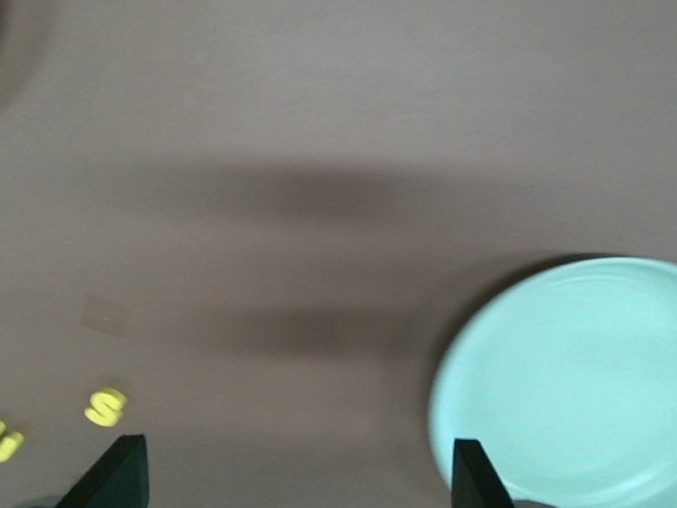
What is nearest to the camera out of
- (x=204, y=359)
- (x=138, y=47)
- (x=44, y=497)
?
(x=138, y=47)

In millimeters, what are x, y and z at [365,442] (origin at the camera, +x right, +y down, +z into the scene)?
(18, 128, 350)

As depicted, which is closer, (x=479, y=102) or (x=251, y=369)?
(x=479, y=102)

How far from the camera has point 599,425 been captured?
0.335 m

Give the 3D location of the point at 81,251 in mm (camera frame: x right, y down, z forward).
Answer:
(-162, -2, 325)

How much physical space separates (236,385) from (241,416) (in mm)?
23

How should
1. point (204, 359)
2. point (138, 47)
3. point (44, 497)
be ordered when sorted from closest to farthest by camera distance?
point (138, 47) < point (204, 359) < point (44, 497)

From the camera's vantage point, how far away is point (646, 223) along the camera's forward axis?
1.005ft

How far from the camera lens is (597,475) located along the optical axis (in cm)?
34.3

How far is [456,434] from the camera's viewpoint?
331 millimetres

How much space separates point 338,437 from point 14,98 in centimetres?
29.1

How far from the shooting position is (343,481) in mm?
358

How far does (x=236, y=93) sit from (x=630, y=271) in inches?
9.92

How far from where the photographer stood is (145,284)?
328 mm

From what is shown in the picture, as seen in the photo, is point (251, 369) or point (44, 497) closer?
point (251, 369)

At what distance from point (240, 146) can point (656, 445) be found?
0.328 meters

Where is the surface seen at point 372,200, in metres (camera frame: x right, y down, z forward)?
(0.020, -0.032, 0.310)

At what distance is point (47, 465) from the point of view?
365 millimetres

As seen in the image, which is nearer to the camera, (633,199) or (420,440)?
(633,199)

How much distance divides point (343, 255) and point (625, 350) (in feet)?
0.612

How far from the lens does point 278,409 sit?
0.346m

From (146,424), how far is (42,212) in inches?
6.12

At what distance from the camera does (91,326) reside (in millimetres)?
337
